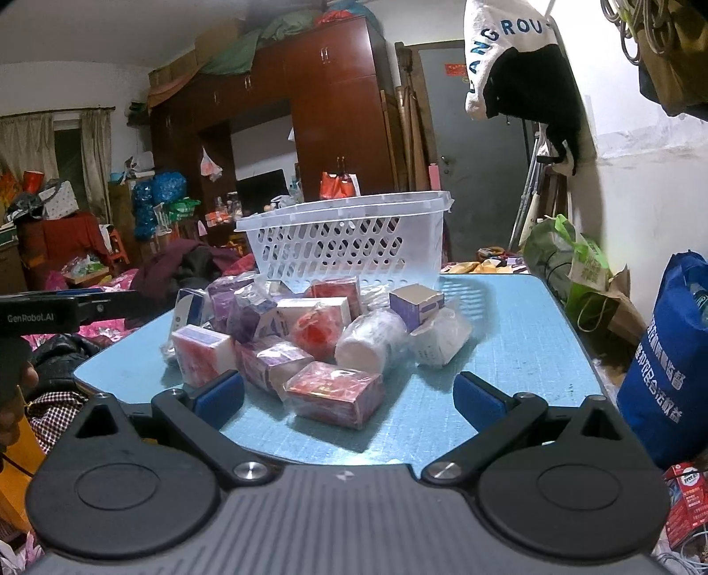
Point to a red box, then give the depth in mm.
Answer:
(334, 393), 213 mm

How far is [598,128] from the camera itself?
2.597ft

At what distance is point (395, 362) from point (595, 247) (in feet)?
3.709

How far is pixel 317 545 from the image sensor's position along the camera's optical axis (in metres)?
0.040

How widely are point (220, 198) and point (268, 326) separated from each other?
11.087ft

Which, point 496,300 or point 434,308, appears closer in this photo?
point 434,308

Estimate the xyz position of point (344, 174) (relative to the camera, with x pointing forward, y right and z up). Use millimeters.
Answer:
(2509, -43, 958)

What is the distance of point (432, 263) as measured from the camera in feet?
1.271

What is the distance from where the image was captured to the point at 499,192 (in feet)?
7.971

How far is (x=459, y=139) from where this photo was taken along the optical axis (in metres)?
2.388

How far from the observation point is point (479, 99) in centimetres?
100.3

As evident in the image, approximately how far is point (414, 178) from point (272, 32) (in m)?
1.893

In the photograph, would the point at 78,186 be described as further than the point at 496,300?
Yes

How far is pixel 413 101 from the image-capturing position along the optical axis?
2.504 meters

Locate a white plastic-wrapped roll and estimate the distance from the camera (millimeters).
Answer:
(371, 340), 245 millimeters

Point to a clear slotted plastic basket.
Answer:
(349, 239)

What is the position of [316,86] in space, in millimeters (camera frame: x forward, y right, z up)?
(2299, -276, 1706)

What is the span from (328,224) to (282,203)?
8.675 feet

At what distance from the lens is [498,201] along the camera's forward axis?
245.1cm

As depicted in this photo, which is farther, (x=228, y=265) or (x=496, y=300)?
(x=228, y=265)
